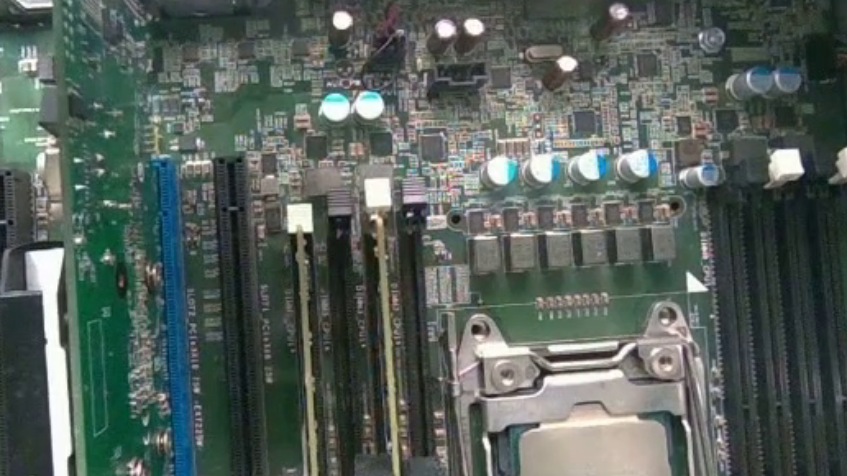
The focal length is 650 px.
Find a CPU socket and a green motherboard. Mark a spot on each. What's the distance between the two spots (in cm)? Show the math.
CPU socket: pixel (590, 442), depth ≈ 18.2 cm
Green motherboard: pixel (247, 79), depth ≈ 18.7 cm
Offset across the image ≈ 14.2 cm
Depth offset = 18.7 - 18.2 = 0.5 cm
Distance = sqrt(offset across the image^2 + depth offset^2) = sqrt(14.2^2 + 0.5^2) = 14.2 cm
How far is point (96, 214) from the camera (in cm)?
12.5
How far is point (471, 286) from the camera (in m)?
0.189
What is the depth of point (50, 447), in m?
0.113
